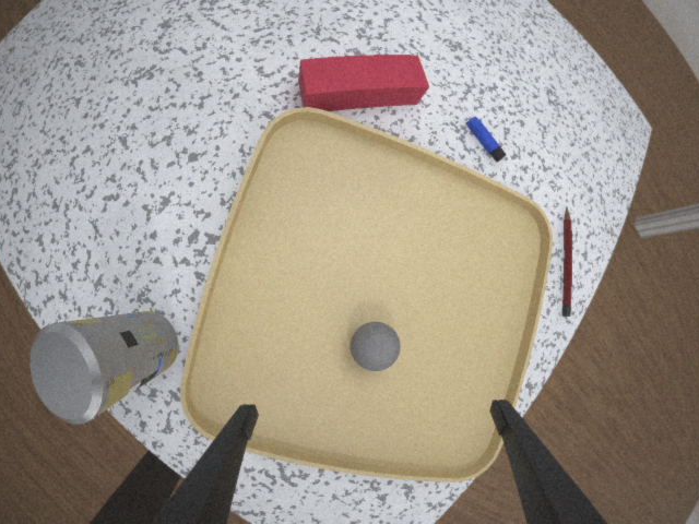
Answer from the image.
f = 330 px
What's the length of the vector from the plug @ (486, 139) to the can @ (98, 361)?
I'd say 36.2 cm.
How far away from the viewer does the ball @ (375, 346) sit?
I'd say 23.8 cm.
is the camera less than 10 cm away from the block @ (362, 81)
no
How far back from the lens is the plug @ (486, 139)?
Roughly 30.6 cm.
